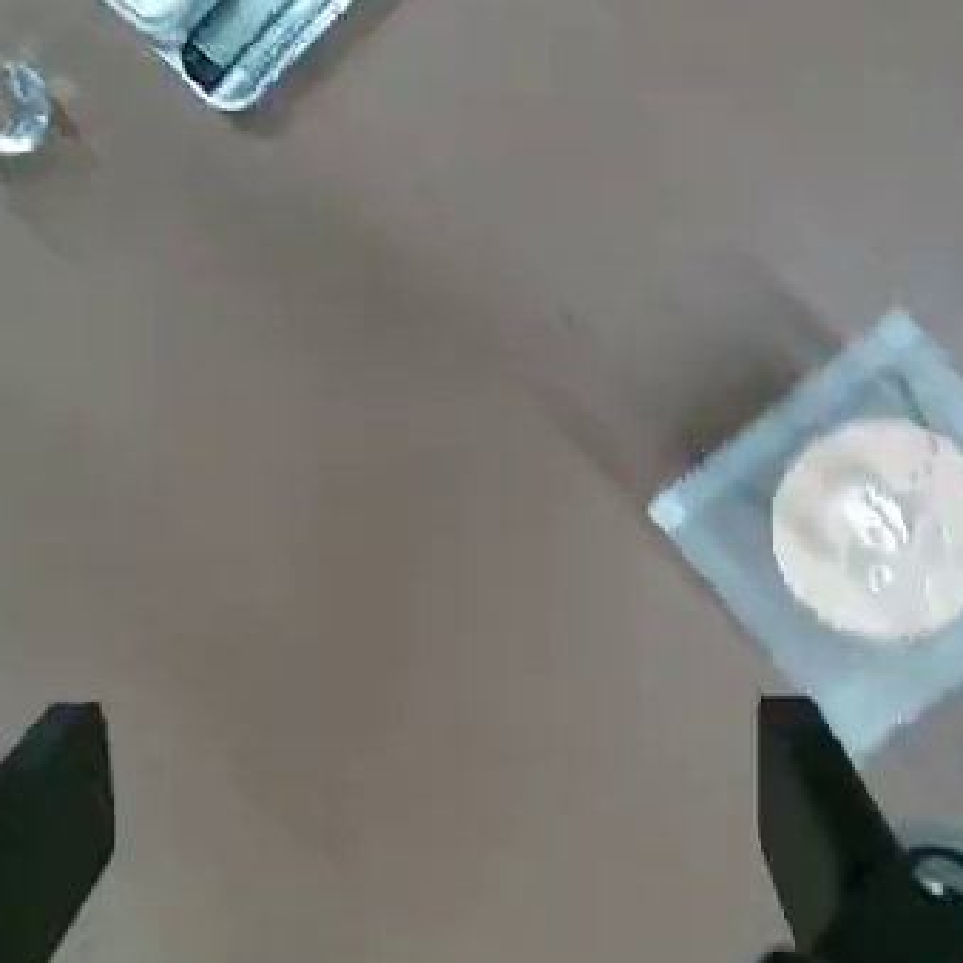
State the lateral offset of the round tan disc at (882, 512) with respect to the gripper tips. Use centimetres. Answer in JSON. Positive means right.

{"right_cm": 15.1}

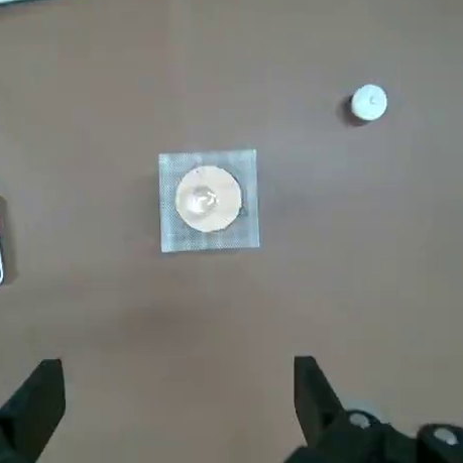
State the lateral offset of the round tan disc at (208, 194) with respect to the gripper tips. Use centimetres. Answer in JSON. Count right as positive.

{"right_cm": 1.3}

